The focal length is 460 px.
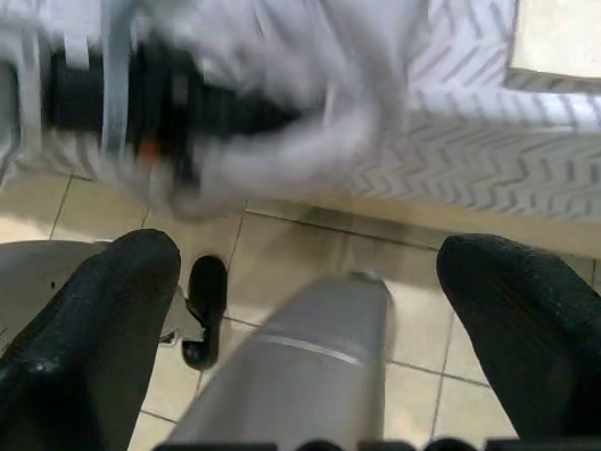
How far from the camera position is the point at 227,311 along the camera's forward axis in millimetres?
760

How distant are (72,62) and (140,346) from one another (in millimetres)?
170

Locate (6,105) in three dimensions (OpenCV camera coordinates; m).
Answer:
(-0.129, -0.053, 0.196)

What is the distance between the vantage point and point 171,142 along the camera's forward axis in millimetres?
232

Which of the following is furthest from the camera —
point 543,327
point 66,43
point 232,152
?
point 232,152

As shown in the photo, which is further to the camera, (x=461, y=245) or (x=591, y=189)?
(x=591, y=189)

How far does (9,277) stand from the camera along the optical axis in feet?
1.035

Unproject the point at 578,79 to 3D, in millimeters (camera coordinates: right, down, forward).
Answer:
(187, -99, 313)

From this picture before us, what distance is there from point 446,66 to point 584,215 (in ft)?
0.811

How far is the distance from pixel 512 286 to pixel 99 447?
0.069 metres

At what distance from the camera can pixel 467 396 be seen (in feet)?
2.268

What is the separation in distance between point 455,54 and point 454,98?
31mm

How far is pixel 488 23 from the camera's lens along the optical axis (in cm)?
32.7

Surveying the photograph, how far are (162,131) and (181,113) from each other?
1.3 cm

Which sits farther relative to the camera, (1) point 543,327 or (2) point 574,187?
(2) point 574,187

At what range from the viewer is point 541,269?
0.257ft

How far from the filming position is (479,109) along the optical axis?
0.335 m

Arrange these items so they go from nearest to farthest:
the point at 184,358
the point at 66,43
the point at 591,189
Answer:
the point at 66,43
the point at 591,189
the point at 184,358

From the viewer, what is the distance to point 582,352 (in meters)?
0.063

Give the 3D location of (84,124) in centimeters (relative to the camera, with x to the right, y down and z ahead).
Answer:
(-10.0, -4.7, 20.8)

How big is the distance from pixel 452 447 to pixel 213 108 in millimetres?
211

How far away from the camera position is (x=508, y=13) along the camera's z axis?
1.064 ft

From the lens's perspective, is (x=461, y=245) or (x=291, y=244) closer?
(x=461, y=245)
